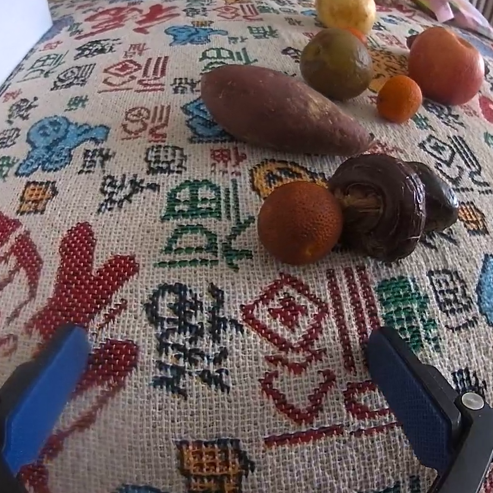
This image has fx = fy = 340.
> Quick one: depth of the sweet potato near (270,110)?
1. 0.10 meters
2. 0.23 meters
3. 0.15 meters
3
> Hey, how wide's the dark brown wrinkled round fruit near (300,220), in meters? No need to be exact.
0.03 meters
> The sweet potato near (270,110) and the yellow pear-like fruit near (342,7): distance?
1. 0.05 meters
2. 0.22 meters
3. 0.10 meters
2
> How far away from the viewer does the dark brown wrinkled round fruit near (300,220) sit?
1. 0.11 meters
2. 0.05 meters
1
